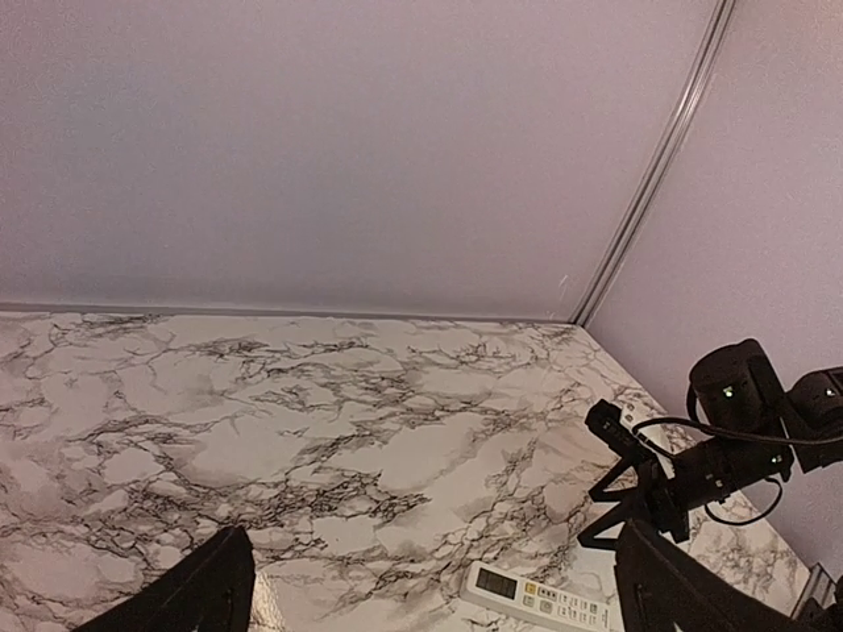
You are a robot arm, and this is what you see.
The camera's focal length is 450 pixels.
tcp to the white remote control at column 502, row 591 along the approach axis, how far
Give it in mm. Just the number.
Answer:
151
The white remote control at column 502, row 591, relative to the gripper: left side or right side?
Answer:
right
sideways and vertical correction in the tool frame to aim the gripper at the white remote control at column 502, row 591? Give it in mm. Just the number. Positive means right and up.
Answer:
[62, -264]
